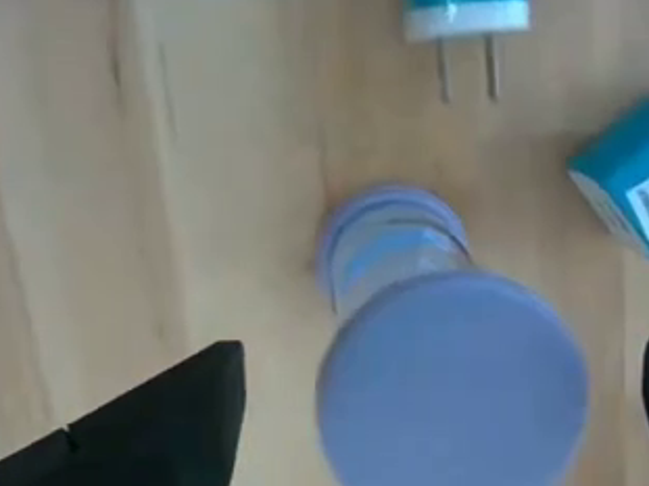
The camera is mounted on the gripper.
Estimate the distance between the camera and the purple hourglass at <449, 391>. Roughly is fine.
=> 107 mm
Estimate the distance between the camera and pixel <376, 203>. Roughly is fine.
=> 192 mm
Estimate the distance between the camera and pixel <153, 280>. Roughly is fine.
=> 205 mm
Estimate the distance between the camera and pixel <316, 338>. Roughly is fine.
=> 209 mm
